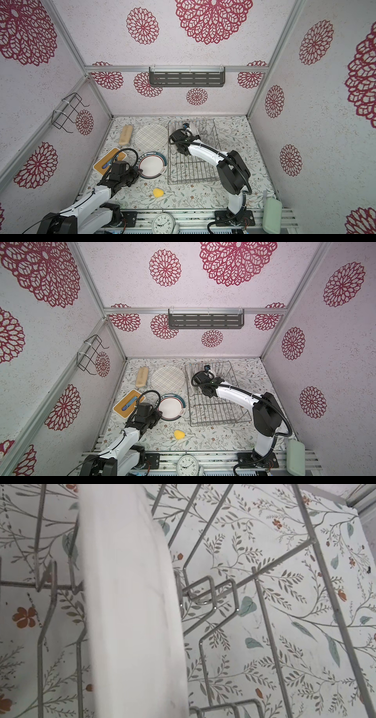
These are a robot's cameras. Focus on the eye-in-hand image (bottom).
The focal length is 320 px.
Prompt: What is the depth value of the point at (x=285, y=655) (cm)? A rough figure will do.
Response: About 34 cm

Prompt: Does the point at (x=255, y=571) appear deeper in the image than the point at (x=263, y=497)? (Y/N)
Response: N

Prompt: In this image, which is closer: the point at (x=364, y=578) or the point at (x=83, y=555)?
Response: The point at (x=83, y=555)

